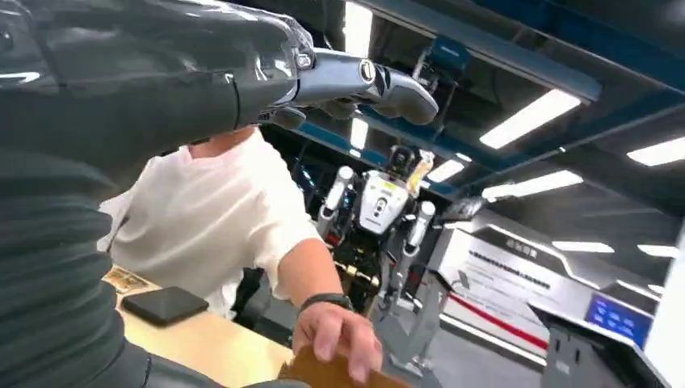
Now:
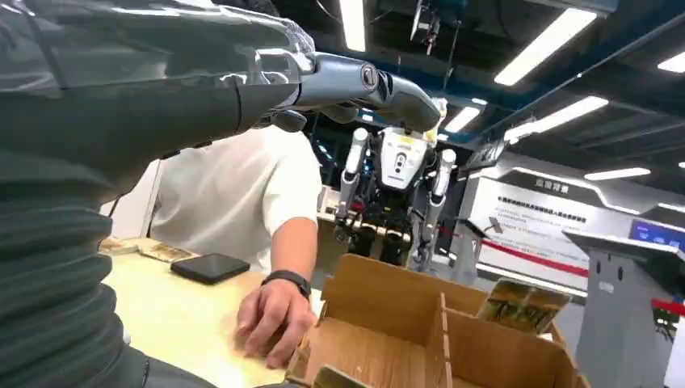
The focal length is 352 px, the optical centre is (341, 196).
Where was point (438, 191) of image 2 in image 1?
[412, 241]
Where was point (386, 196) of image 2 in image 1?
[361, 236]
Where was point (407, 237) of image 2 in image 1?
[376, 281]
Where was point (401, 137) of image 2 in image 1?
[384, 182]
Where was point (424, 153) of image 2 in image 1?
[404, 202]
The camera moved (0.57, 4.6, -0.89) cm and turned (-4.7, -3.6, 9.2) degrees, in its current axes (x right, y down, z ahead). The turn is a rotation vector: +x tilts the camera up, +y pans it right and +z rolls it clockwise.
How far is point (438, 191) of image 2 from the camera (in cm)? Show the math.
Same point in image 1: (412, 241)
Lens distortion: small
Corrected for the turn = (412, 241) rotated by (4.7, 3.6, -9.2) degrees = (439, 199)
Disparity in y = 199 − 191 = 8 px, too small to triangulate
Depth ≈ 207.8 cm
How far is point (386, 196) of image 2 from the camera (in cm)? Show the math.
Same point in image 1: (361, 236)
Lens distortion: small
Corrected for the turn = (361, 236) rotated by (4.7, 3.6, -9.2) degrees = (387, 202)
Disparity in y = 202 − 196 = 6 px, too small to triangulate
Depth ≈ 221.5 cm
